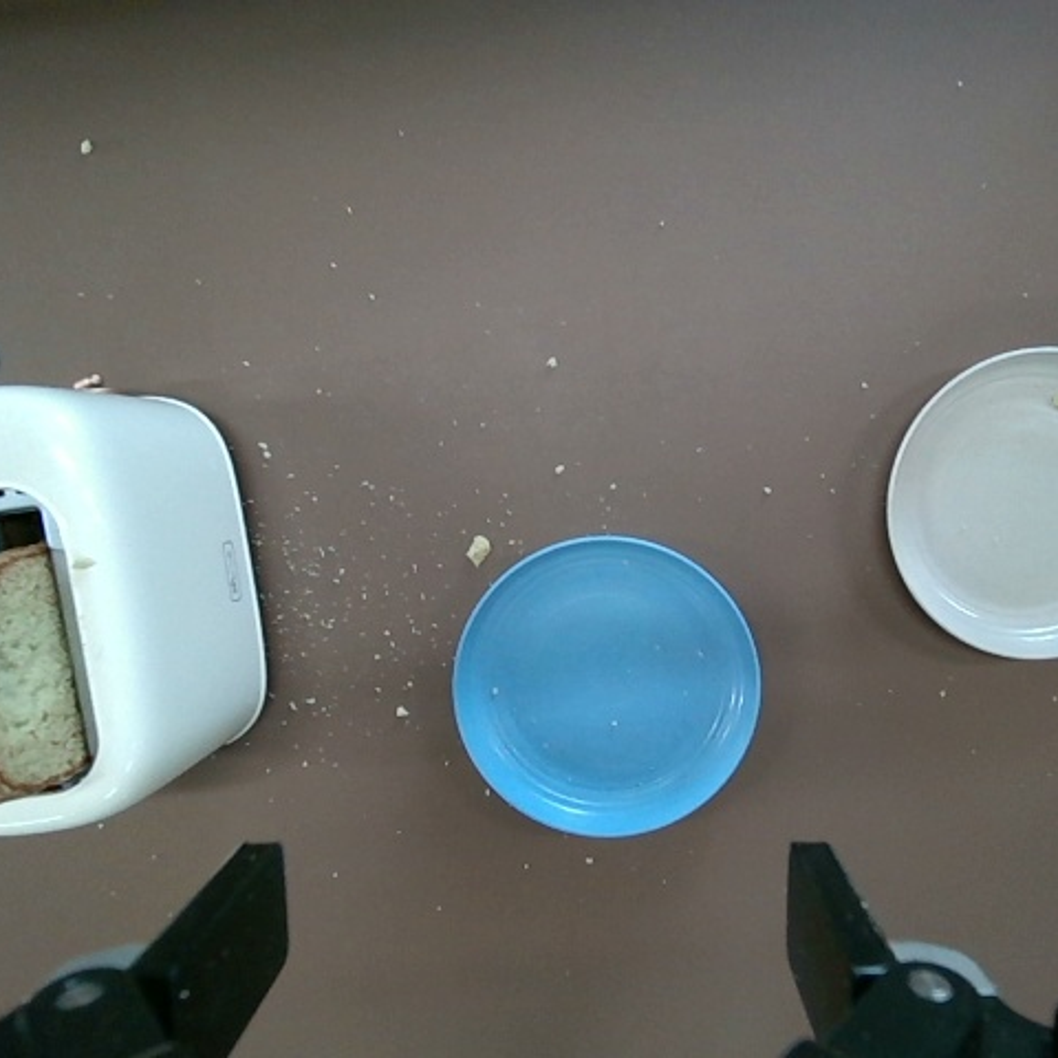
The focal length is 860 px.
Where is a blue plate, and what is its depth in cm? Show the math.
Position in the image: (609, 682)
Edges: (455, 686), (759, 686)
Apparent size = 759 − 455 = 304 px
True size ≈ 19.6 cm
Distance from the camera = focal length × true size / apparent size = 860 × 19.6 / 304 = 55.4 cm
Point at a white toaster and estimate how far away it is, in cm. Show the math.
Position in the image: (117, 479)
Edges: (33, 386), (118, 812)
Apparent size = √((118 − 33)² + (812 − 386)²) = 434 px
True size ≈ 21.3 cm
Distance from the camera = focal length × true size / apparent size = 860 × 21.3 / 434 = 42.2 cm
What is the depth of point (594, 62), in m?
0.539
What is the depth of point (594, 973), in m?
0.590
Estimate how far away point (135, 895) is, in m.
0.588
